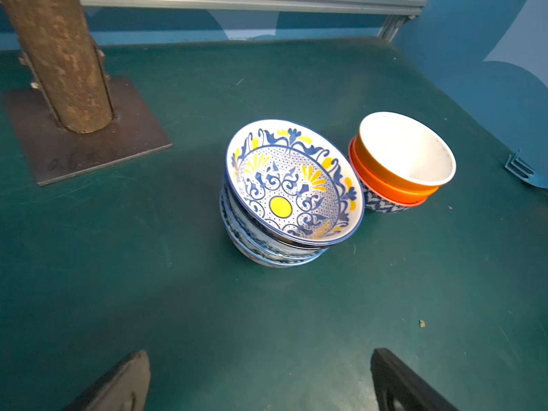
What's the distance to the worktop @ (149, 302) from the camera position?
19.3 cm

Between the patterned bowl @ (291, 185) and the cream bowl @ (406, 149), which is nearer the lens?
the patterned bowl

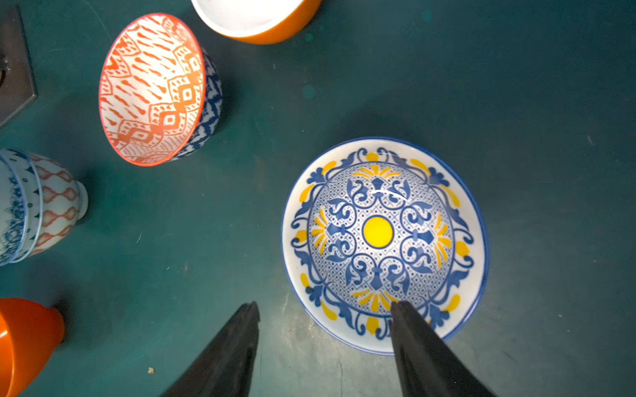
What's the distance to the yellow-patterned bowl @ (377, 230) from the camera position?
18.6 cm

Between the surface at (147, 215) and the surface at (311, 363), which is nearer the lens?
the surface at (311, 363)

